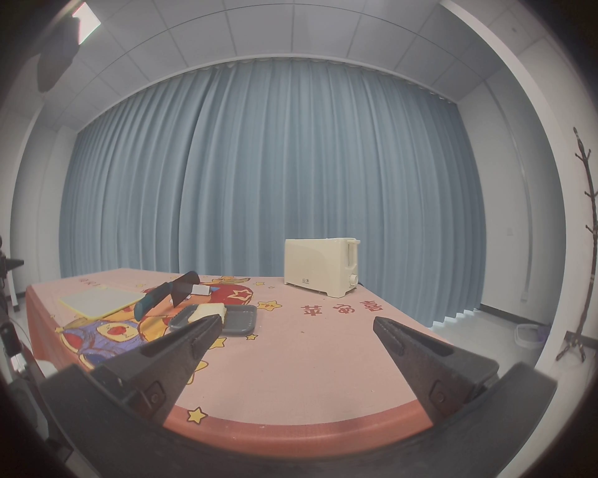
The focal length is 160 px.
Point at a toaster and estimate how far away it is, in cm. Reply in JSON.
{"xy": [316, 264], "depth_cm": 44.5}
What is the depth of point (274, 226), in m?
1.116
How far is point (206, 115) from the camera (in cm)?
107.1
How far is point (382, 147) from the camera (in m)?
1.152
